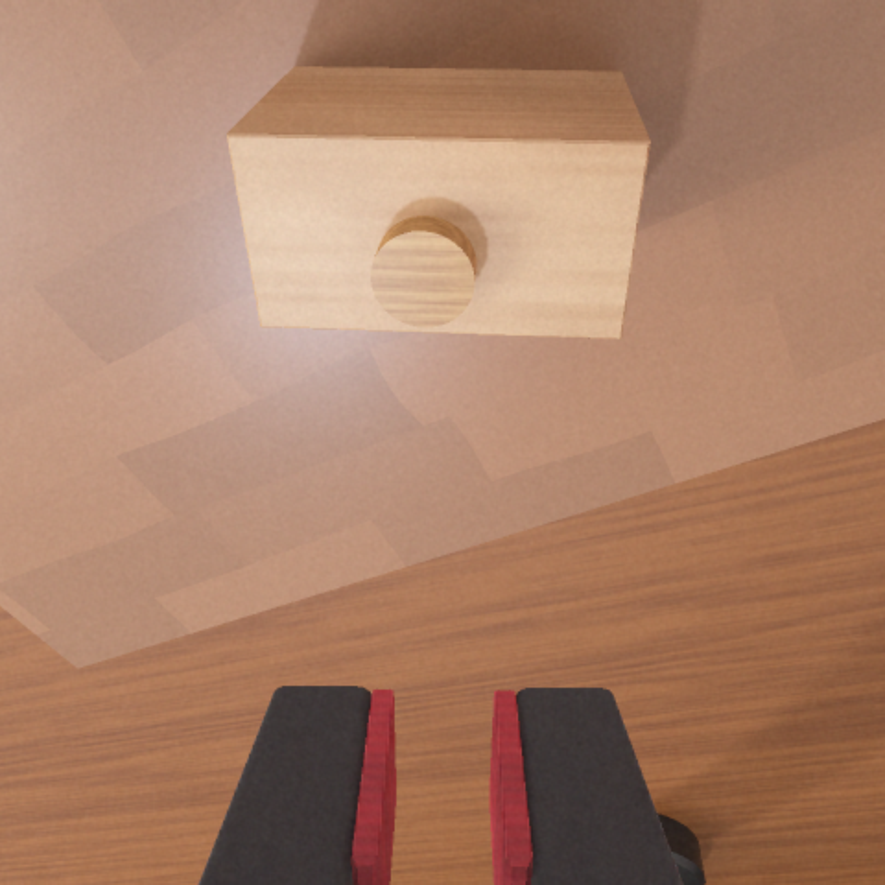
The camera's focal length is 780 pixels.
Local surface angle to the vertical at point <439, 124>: 0°
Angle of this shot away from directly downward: 38°
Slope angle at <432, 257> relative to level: 0°
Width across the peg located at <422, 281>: 0.02 m
